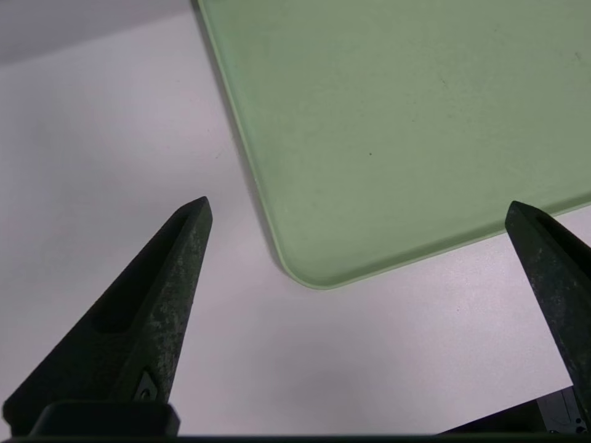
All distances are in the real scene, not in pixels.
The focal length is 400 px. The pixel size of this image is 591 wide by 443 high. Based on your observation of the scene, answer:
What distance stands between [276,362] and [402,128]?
0.203m

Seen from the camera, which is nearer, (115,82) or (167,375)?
(167,375)

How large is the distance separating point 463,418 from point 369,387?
0.266ft

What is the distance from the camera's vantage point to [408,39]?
295 mm

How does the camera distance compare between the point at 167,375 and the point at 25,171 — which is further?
the point at 25,171

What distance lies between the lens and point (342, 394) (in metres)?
0.304

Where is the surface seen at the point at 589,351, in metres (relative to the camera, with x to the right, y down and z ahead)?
(0.061, 0.027, 0.077)

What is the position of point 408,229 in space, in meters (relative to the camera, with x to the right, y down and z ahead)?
(0.087, 0.006, 0.299)

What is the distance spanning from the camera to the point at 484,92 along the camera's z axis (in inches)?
11.63

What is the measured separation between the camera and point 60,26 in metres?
0.299

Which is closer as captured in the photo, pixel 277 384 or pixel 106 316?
pixel 106 316

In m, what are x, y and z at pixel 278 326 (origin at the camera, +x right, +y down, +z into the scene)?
(-0.012, 0.080, 0.303)

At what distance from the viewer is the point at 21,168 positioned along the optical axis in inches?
11.88

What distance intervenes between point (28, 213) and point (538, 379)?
0.412 meters

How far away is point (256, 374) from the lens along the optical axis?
30.4cm

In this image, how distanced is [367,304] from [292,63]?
19.1 centimetres

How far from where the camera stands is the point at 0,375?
30.6 cm

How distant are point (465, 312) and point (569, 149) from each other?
15.3cm

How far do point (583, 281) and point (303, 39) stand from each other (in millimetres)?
267

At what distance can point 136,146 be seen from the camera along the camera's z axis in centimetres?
30.1

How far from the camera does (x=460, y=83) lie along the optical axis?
0.295m
